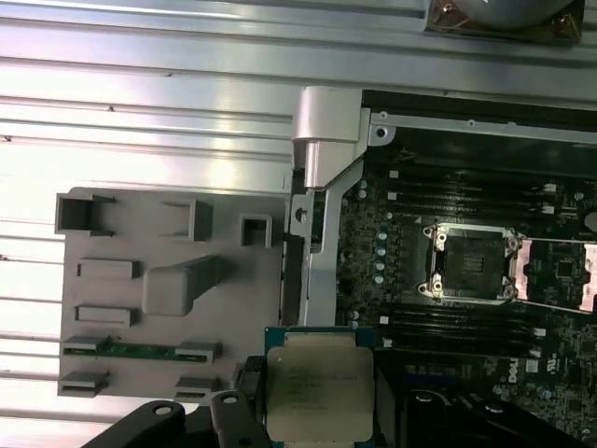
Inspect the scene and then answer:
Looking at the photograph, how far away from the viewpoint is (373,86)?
0.376 meters

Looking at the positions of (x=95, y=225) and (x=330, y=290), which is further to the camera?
(x=95, y=225)

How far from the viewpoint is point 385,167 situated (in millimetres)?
354

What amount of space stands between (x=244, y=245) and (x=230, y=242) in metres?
0.022

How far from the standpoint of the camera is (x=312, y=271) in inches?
8.63

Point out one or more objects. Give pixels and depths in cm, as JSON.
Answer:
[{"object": "socket", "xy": [465, 264], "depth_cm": 35.5}, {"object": "ribbed silver aluminium table", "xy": [140, 140], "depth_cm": 37.5}, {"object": "tray", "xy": [140, 234], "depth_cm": 36.7}]

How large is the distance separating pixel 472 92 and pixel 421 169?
10.6 centimetres

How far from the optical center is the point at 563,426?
1.180 ft

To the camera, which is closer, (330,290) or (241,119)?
(330,290)

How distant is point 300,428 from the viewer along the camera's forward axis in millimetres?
147

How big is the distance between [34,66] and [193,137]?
0.588ft

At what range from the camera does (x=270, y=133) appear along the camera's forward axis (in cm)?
37.6

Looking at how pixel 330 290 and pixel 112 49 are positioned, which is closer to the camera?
pixel 330 290

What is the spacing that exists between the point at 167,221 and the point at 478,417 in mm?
326

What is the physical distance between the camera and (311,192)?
222mm

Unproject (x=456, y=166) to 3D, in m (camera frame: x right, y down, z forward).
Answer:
(0.154, -0.060, 0.354)

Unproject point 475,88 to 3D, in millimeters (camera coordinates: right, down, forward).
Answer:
(184, -146, 378)

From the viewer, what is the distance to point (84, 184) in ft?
1.228
